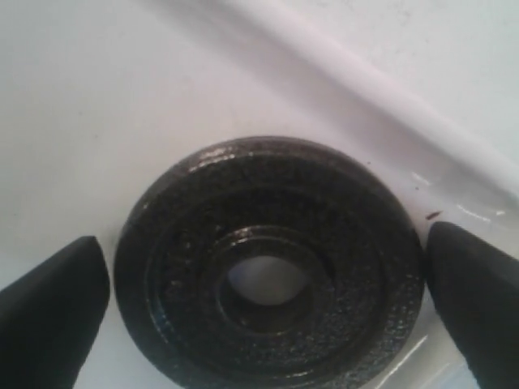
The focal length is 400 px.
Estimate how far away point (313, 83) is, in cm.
10.6
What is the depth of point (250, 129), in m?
0.110
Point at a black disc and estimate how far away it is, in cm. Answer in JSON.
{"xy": [293, 200], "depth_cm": 10.1}
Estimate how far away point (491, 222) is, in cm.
11.4
